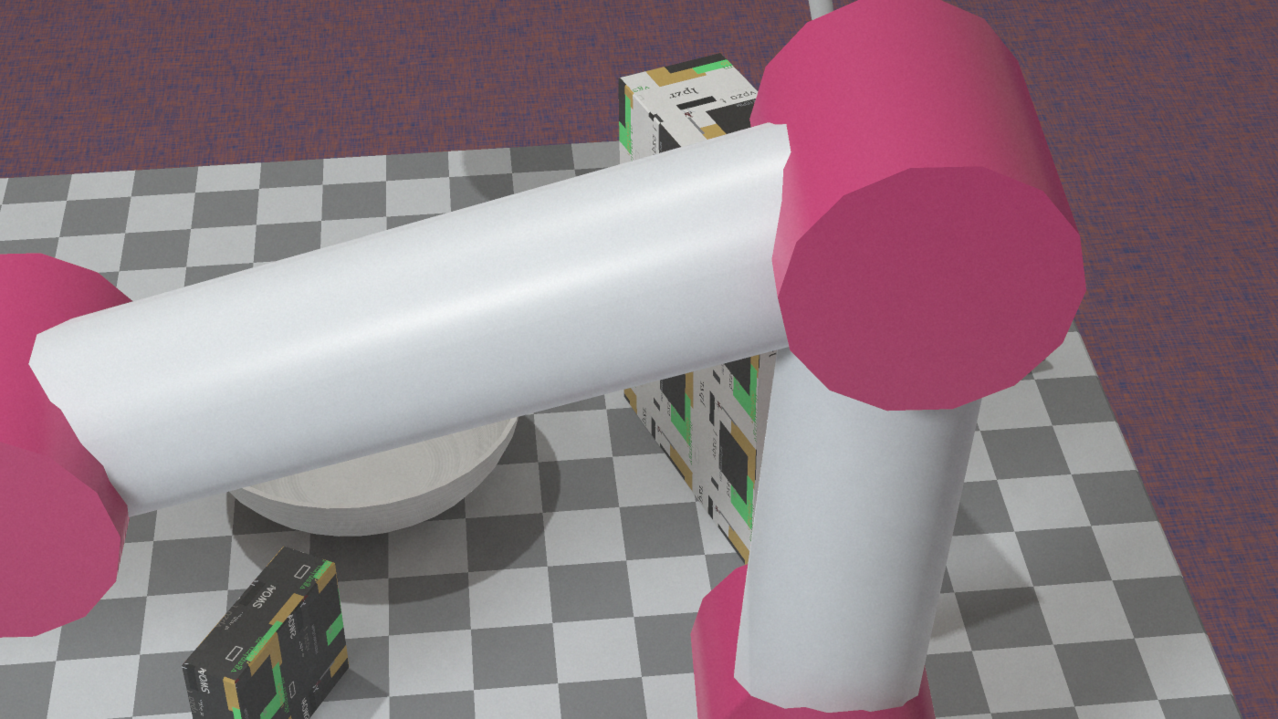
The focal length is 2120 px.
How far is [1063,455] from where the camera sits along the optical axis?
1150 millimetres

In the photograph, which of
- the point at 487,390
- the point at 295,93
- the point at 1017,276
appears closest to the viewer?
the point at 1017,276

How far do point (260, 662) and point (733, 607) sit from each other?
229mm

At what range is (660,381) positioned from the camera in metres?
1.128

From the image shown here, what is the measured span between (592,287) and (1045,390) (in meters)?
0.570

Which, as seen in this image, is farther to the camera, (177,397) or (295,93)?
(295,93)

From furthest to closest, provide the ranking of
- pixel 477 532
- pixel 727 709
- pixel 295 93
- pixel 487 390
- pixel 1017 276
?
pixel 295 93 > pixel 477 532 > pixel 727 709 > pixel 487 390 > pixel 1017 276

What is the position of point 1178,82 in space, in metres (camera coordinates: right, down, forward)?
(0.758, -0.389, 2.972)

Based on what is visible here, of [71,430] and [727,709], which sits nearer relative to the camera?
[71,430]

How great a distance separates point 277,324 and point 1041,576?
50.9cm

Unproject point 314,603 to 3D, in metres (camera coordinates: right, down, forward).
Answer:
(-0.150, 0.113, 0.979)

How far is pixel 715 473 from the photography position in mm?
1089

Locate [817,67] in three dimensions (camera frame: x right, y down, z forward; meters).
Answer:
(0.058, -0.095, 0.688)

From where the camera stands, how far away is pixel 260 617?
3.149 ft

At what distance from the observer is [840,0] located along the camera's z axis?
3164 millimetres

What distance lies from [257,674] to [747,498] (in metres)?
0.260

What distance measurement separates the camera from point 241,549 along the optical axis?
109.9 cm

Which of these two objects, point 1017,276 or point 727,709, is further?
point 727,709

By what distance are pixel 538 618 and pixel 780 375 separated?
364 millimetres

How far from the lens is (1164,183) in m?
2.774

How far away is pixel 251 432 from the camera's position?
2.337ft

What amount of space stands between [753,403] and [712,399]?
0.053 metres

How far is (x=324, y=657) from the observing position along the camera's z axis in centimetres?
100.4
